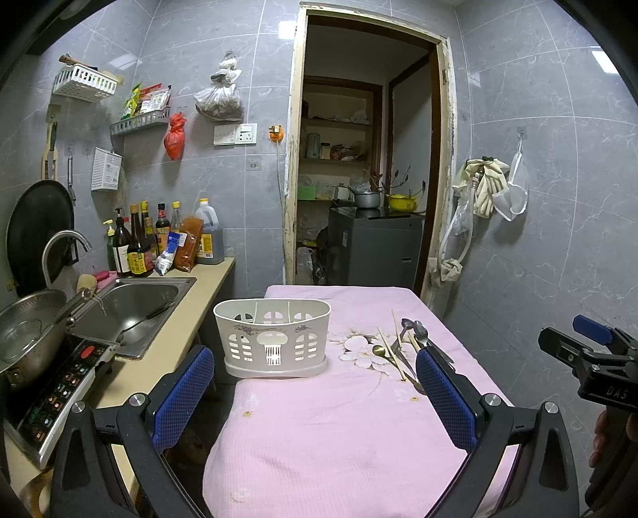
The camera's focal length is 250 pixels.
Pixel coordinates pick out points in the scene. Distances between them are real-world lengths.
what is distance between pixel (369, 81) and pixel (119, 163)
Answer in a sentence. The Euclidean distance from pixel (369, 81) to pixel (119, 163) measures 2.145 m.
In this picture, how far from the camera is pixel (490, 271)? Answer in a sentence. The depth of pixel (490, 271) is 0.849 m.
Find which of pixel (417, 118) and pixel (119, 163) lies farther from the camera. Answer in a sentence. Of pixel (417, 118) and pixel (119, 163), the one sitting further away is pixel (417, 118).
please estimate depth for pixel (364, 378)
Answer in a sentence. The picture puts pixel (364, 378) at a depth of 0.404 m.
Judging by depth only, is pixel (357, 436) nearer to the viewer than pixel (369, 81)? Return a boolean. true
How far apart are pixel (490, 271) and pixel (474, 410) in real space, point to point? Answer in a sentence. distance from pixel (490, 271) to pixel (474, 410) is roughly 1.055 m
